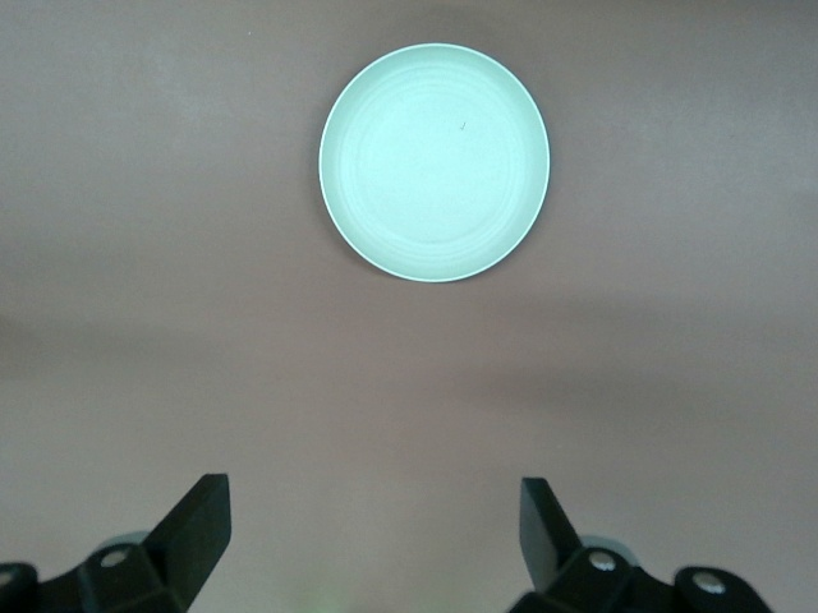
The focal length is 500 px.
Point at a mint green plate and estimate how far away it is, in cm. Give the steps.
Location: (432, 160)
Edge pixels: (351, 245), (517, 80)
Span in the image = sqrt((517 - 351)^2 + (245 - 80)^2) = 234 px
True span ≈ 22.6 cm
Depth = focal length * true span / span in the image = 500 * 22.6 / 234 = 48.3 cm
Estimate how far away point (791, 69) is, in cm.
48.6
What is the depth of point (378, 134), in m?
0.494
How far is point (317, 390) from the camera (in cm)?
56.7
